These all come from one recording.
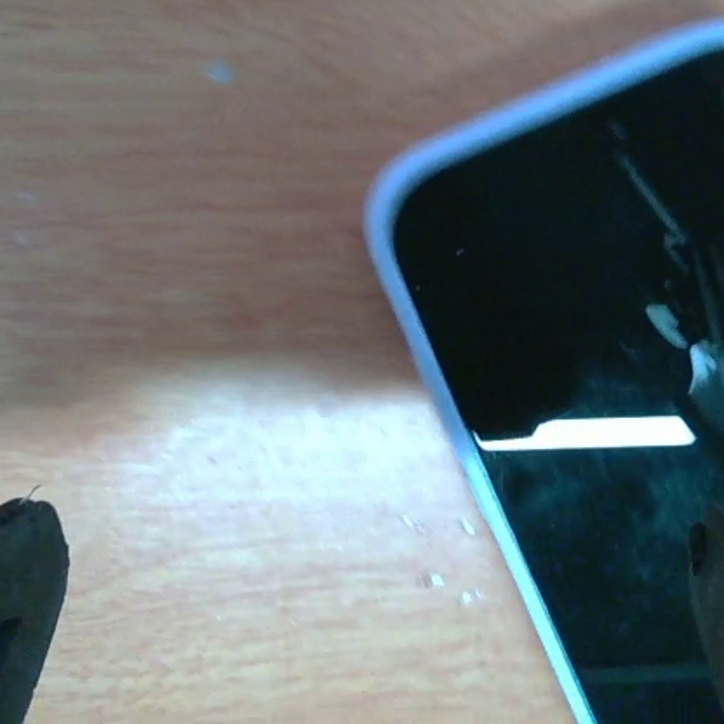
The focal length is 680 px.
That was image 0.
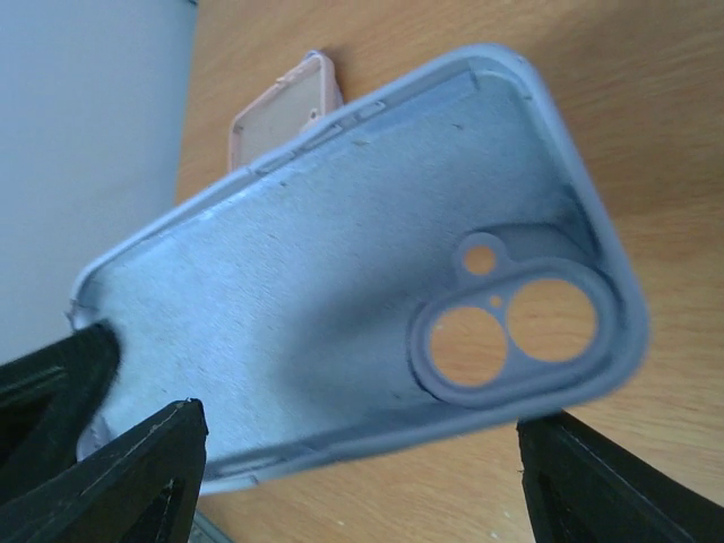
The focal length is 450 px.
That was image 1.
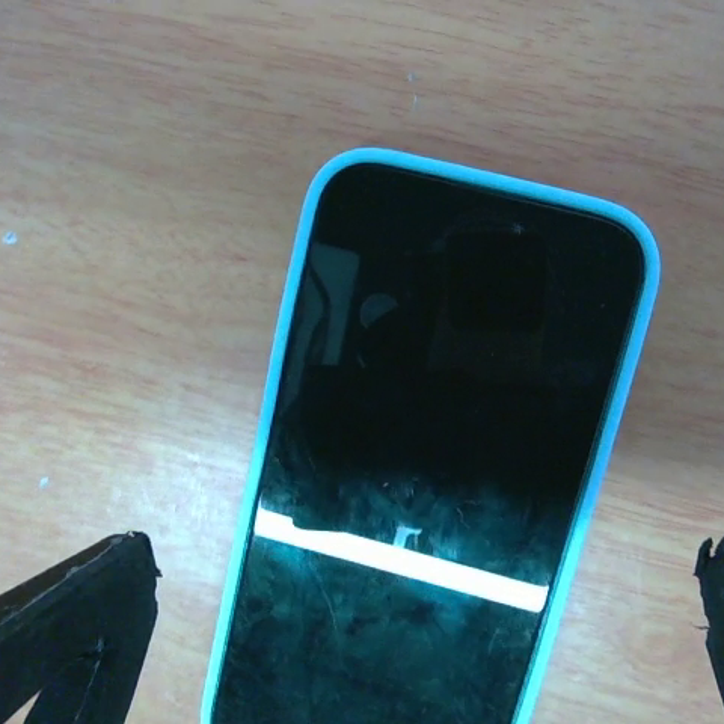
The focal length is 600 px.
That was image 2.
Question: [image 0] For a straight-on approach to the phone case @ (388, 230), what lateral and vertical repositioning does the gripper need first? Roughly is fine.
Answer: right by 0 centimetres, then up by 3 centimetres

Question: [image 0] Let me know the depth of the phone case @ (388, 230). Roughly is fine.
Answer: around 12 centimetres

